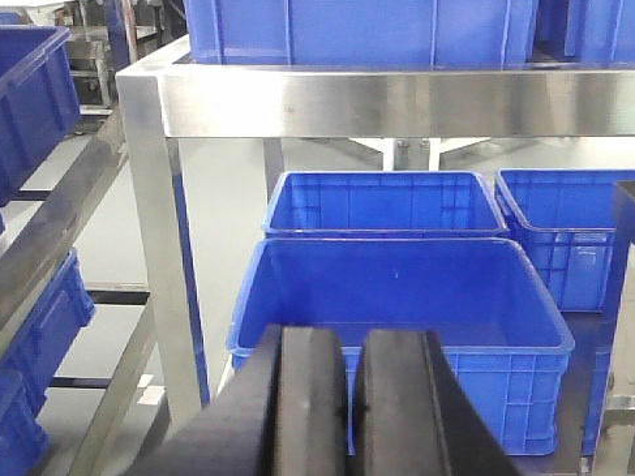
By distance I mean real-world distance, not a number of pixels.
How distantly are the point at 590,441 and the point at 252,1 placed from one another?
0.626 m

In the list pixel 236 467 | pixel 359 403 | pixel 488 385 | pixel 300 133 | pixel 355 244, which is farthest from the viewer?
pixel 355 244

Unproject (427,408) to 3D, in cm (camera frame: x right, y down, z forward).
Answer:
(1.5, 2.3, 8.8)

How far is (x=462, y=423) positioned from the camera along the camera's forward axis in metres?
0.085

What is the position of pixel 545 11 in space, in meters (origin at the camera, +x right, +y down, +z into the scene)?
(0.239, -0.238, 0.675)

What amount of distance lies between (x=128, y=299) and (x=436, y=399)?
1.361m

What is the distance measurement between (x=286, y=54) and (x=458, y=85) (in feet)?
0.534

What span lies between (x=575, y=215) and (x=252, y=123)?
0.842 metres

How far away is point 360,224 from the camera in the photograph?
4.008 feet

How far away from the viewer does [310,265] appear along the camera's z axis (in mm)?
1014

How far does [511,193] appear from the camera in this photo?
47.35 inches

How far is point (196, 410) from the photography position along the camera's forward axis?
0.716 meters

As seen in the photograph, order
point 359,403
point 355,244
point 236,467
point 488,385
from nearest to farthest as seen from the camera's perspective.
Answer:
point 236,467 → point 359,403 → point 488,385 → point 355,244

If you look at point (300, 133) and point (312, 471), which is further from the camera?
point (300, 133)

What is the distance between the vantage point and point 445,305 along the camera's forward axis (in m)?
1.016

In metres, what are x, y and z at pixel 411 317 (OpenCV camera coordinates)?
(0.149, 0.127, 1.024)

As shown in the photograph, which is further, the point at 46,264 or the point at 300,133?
the point at 46,264

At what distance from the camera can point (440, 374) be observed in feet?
0.318

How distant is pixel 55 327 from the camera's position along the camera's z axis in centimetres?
108.0

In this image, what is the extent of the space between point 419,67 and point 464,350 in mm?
346

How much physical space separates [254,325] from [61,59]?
1.821 feet

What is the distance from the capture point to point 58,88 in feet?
3.425

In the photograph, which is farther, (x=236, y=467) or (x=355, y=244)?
(x=355, y=244)
